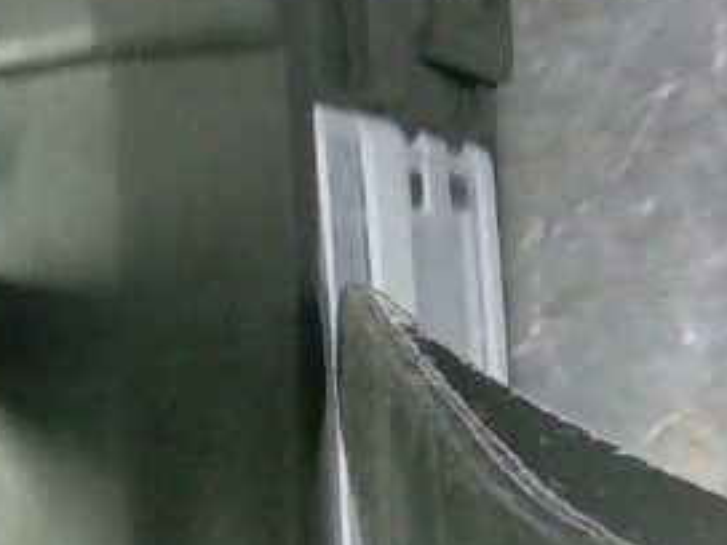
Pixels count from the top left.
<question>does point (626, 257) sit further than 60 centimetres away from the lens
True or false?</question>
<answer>False</answer>
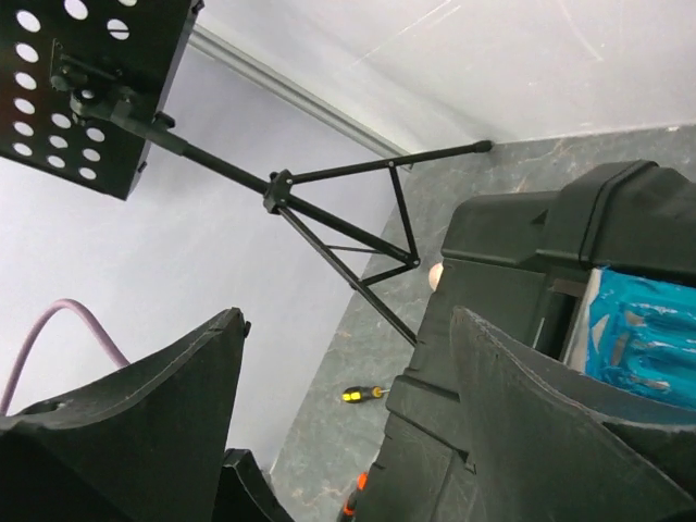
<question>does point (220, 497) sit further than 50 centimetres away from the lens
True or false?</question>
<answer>False</answer>
